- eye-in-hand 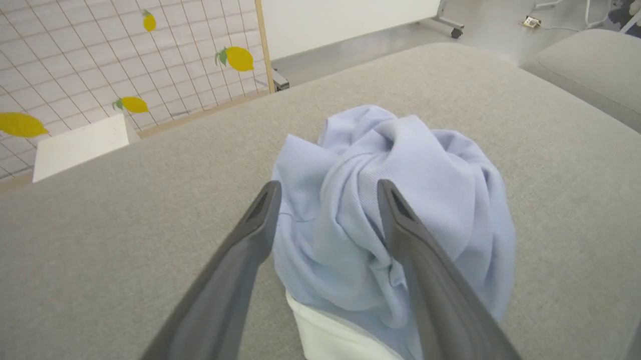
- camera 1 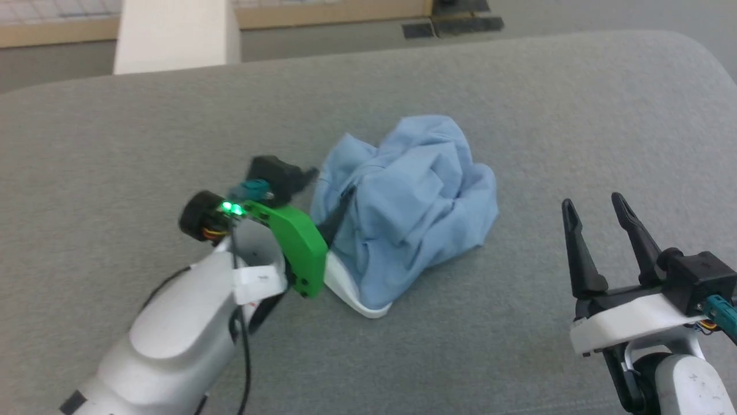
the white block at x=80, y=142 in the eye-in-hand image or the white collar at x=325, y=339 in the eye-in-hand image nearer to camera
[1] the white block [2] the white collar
[2] the white collar

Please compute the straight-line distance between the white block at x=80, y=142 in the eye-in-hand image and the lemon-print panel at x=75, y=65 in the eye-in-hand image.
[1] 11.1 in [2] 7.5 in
[2] 7.5 in

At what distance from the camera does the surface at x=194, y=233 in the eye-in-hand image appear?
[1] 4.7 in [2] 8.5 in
[2] 8.5 in

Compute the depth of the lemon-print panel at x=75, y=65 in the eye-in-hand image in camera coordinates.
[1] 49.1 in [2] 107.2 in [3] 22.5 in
[3] 22.5 in

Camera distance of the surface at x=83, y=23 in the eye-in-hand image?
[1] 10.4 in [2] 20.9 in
[2] 20.9 in

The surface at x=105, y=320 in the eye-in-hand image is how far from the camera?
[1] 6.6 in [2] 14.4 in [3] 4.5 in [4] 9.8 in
[1] 6.6 in

